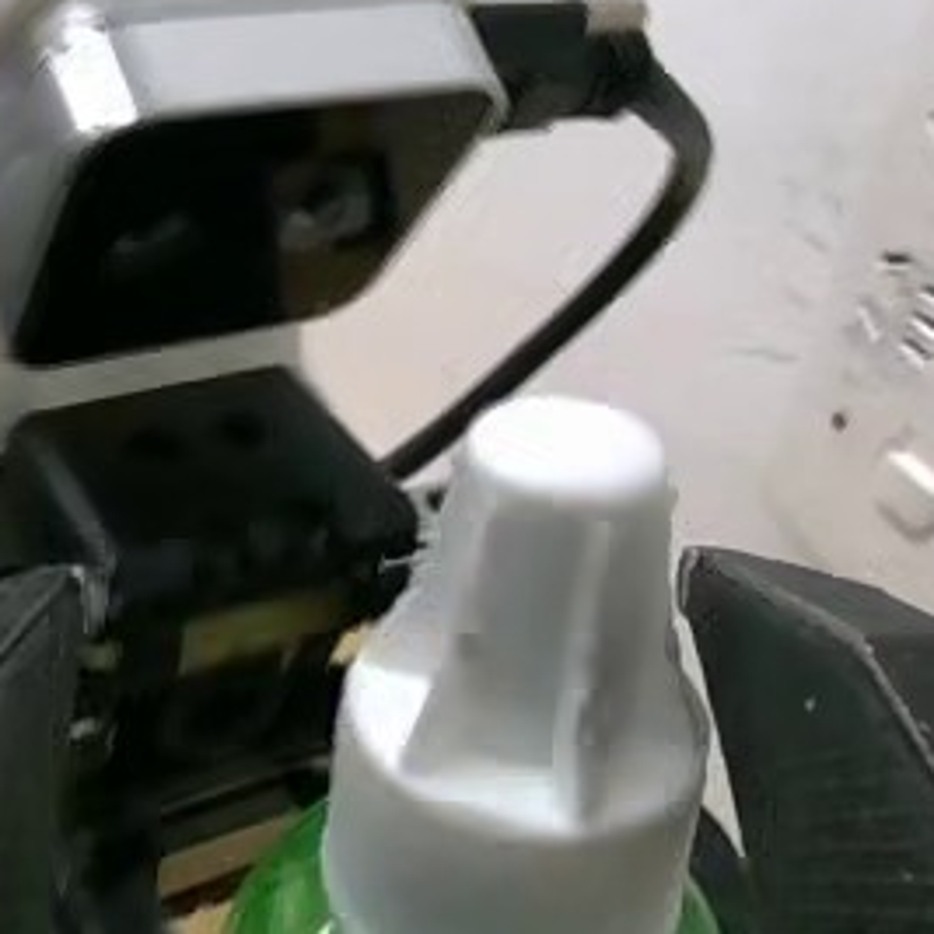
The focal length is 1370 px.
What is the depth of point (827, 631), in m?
0.08
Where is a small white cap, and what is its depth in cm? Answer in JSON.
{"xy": [519, 729], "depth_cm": 8.6}
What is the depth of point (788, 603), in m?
0.08
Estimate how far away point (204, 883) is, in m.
0.15
